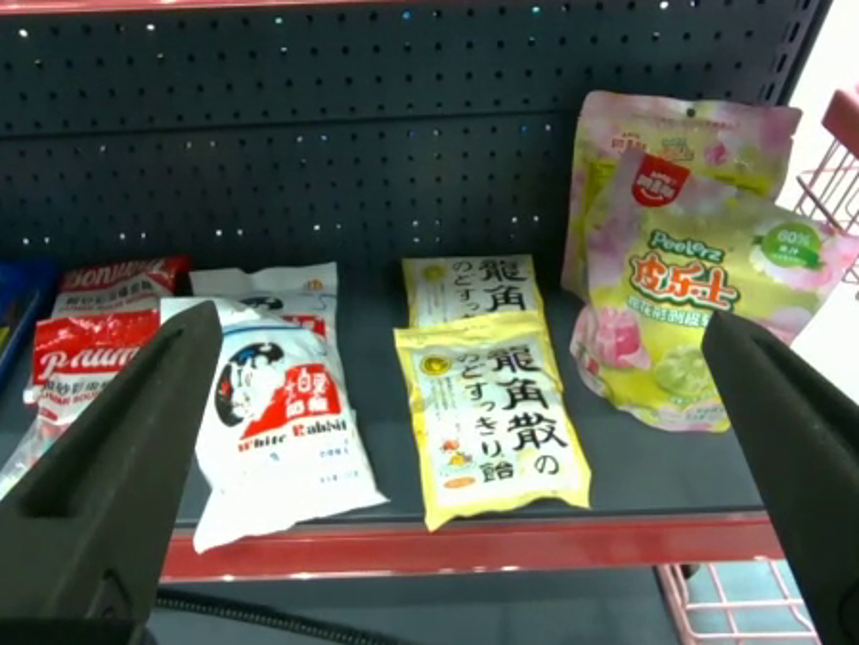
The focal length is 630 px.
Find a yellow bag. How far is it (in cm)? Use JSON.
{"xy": [500, 448], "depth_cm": 41.8}
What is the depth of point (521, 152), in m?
0.479
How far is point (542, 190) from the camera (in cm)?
50.4
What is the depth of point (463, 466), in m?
0.409
